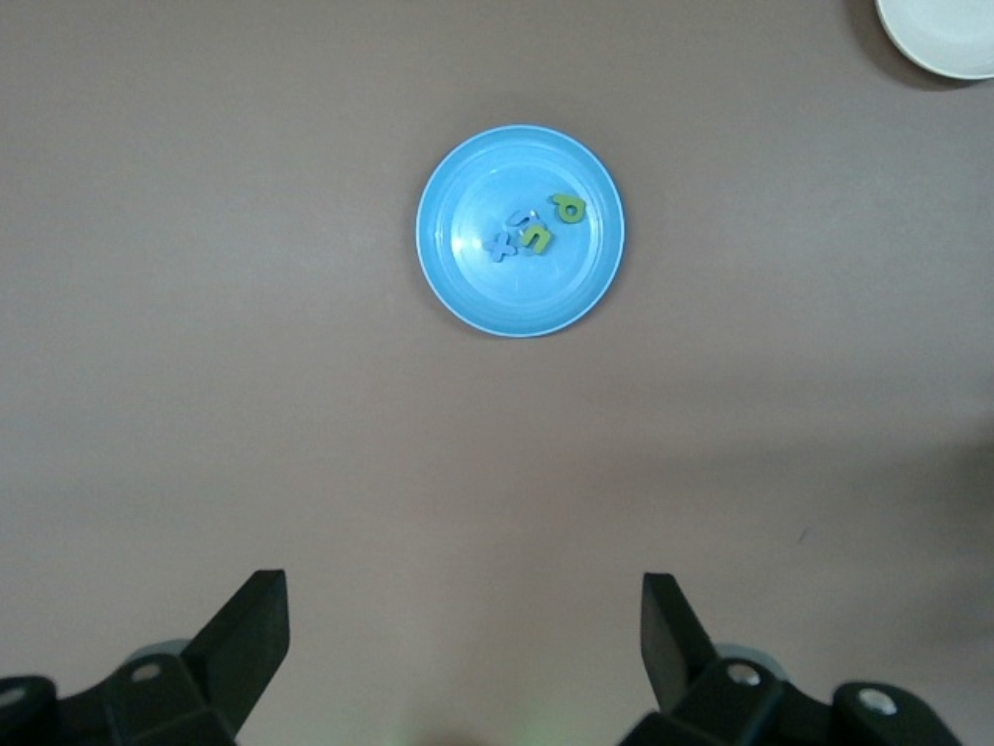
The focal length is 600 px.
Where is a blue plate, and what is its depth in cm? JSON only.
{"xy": [465, 288], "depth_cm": 59.5}
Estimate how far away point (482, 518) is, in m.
0.64
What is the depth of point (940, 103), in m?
0.57
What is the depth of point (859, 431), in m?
0.62
